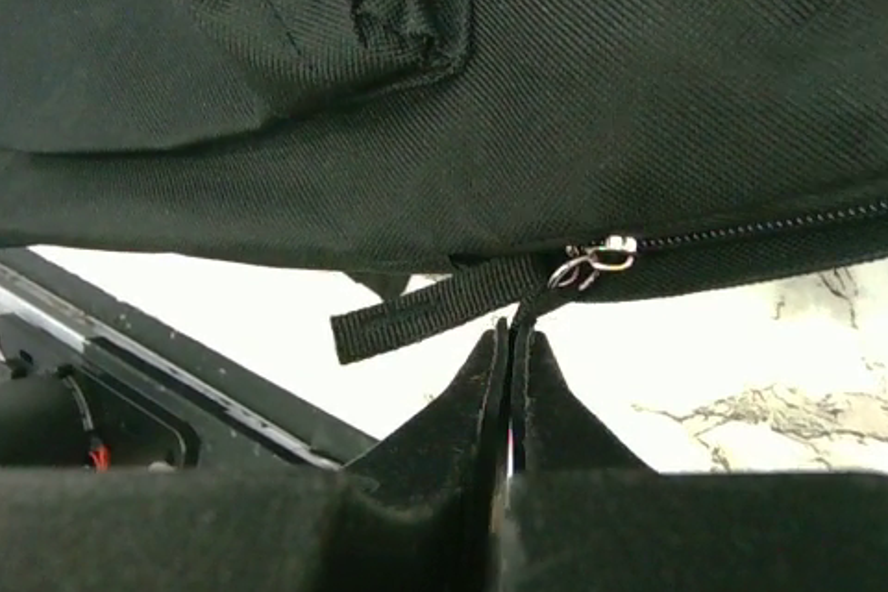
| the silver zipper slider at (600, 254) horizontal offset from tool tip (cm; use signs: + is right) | 1.6 |
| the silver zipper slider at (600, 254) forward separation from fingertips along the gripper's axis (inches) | 0.3 |
